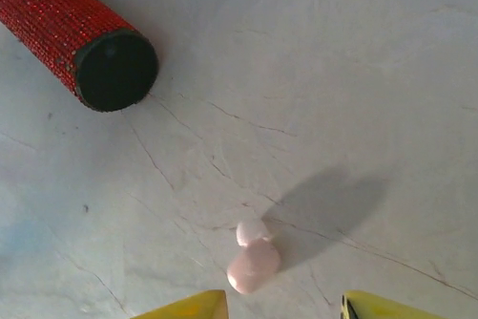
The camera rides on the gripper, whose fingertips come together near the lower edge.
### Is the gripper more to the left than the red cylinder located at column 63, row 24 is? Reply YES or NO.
NO

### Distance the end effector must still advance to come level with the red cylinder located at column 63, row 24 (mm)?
93

